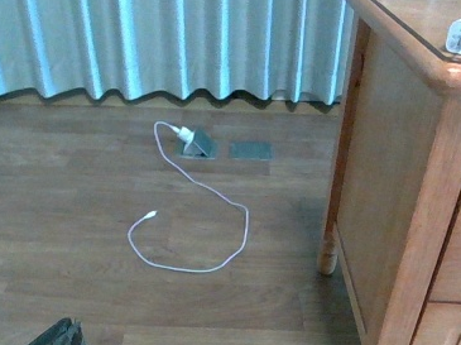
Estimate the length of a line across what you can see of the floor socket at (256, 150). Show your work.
True span ≈ 12.4 cm
Endpoints: (230, 150), (272, 150)
Span in pixels = 272 − 230 = 42 px
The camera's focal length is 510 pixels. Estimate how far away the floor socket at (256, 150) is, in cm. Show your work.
Depth = focal length × true span / span in pixels = 510 × 12.4 / 42 = 150.6 cm
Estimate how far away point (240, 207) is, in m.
1.205
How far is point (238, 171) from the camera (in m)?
1.372
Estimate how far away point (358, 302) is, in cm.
71.4
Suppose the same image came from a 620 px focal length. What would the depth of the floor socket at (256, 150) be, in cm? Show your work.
Depth = focal length × true span / span in pixels = 620 × 12.4 / 42 = 183.0 cm
